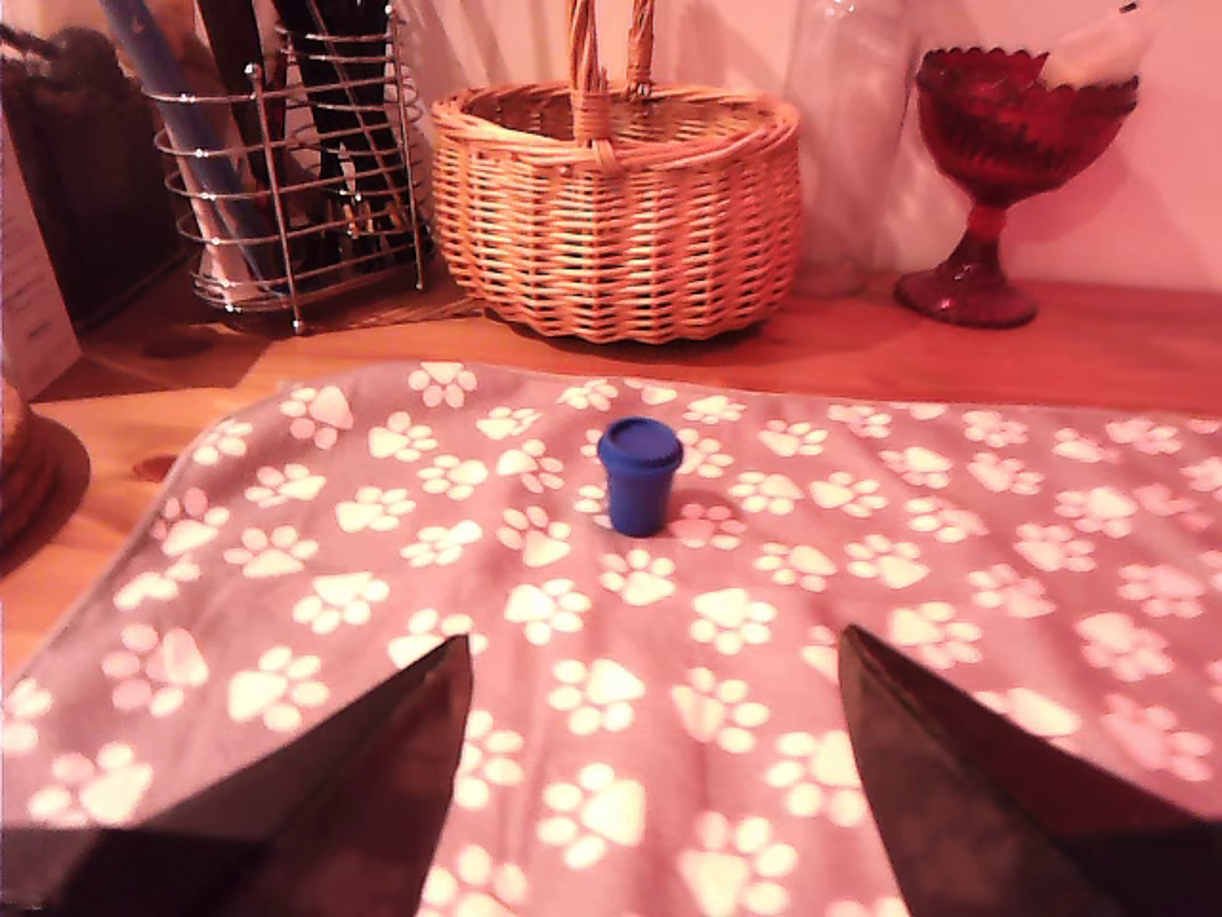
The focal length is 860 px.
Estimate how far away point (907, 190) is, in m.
0.60
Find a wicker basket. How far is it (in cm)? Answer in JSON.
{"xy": [615, 203], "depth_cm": 44.6}
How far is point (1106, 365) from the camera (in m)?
0.52
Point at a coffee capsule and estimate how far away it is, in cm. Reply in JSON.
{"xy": [638, 472], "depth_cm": 34.0}
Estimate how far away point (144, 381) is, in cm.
46.6
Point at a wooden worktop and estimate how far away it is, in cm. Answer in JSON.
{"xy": [1068, 346], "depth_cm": 54.2}
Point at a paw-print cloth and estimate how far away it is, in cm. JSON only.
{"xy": [766, 575], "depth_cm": 34.4}
